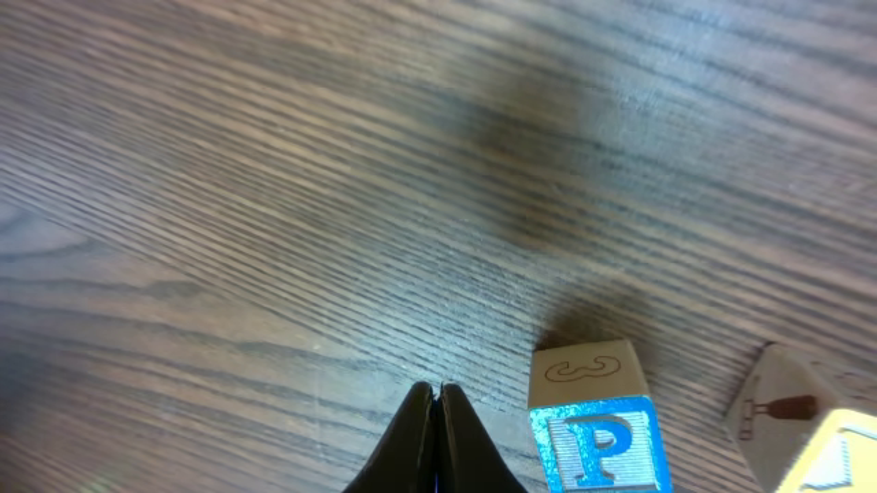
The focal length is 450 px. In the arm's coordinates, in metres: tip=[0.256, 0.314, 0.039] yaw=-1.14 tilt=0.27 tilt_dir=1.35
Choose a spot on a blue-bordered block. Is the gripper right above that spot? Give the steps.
Blue-bordered block: at (598, 436)
Where the gripper would land: (468, 314)
Offset right in the image ~ 0.037 m
Offset up in the image ~ -0.011 m
Image right, in the arm's axes = (cos(yaw), sin(yaw)) = (cos(-1.14), sin(-1.14)) = (0.418, -0.909)
Image up, in the arm's axes = (-sin(yaw), cos(yaw)) = (0.909, 0.418)
Move = offset right * image right + offset up * image up = 0.037 * (0.418, -0.909) + (-0.011) * (0.909, 0.418) = (0.005, -0.038) m
Goal = tip + move = (0.256, 0.314) + (0.005, -0.038) = (0.261, 0.276) m
Distance to move = sqrt(0.005**2 + (-0.038)**2) = 0.038 m
Lined up (within 0.02 m)? 0.038 >= 0.02, so no
